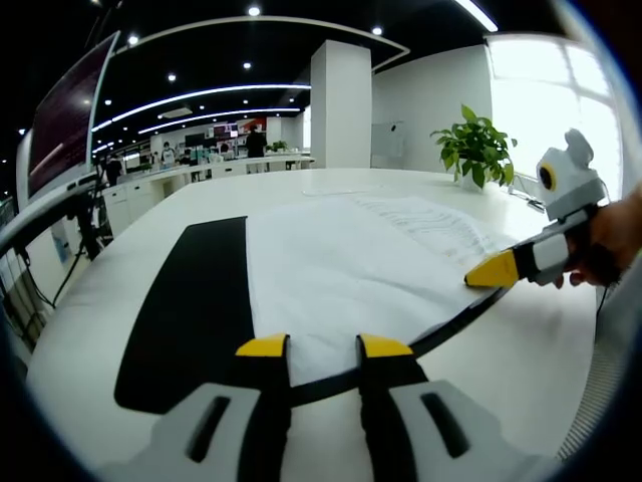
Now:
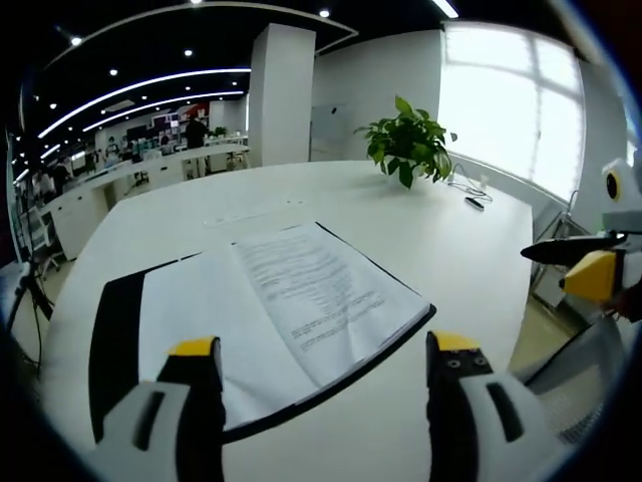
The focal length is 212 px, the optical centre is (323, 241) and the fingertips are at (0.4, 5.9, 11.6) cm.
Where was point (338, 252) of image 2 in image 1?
[449, 213]
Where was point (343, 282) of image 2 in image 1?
[466, 228]
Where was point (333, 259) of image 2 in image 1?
[448, 216]
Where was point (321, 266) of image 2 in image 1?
[441, 218]
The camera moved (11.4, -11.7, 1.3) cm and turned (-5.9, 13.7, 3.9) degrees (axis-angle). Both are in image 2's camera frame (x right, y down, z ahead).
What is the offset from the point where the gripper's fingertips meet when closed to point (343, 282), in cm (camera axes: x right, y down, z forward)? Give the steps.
In image 1: (466, 228)
Lens distortion: significant, but it mostly cancels in the depth
Corrected for the turn = (466, 228) rotated by (5.9, -13.7, -3.9) degrees = (401, 201)
Shift in y = 201 - 282 = -81 px
Pixels from centre = 201 - 241 = -40 px
Depth = (focal length · move down - pixels from centre · move ahead) / shift = (212 · (-11.7) - (-40) · 1.3) / (-81) = (-2480.4 - (-52)) / (-81) = -2428.4 / (-81) = 30.0 cm
Right of the camera ≈ 2.9 cm
Down from the camera ≈ 6.0 cm
Offset = (right, down, depth) - fingertips = (2.9, 6.0, 30.0) - (0.4, 5.9, 11.6) = (2.5, 0.1, 18.4) cm
Would closing now pinch that exact spot? no
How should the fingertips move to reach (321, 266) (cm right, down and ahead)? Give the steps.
In image 1: (441, 218)
Lens distortion: significant, but it mostly cancels in the depth
Corrected for the turn = (441, 218) rotated by (5.9, -13.7, -3.9) degrees = (380, 193)
Shift in y = 193 - 266 = -73 px
Pixels from centre = 193 - 241 = -48 px
Depth = (focal length · move down - pixels from centre · move ahead) / shift = (212 · (-11.7) - (-48) · 1.3) / (-73) = (-2480.4 - (-62.4)) / (-73) = -2418 / (-73) = 33.1 cm
Right of the camera = (x - centre x) · depth / focal length = (321 - 323) · 33.1 / 212 = -0.3 cm
Down from the camera = (y - centre y) · depth / focal length = (266 - 241) · 33.1 / 212 = 3.9 cm
Offset = (right, down, depth) - fingertips = (-0.3, 3.9, 33.1) - (0.4, 5.9, 11.6) = (-0.7, -2.0, 21.5) cm
Would closing now pinch that exact spot? no
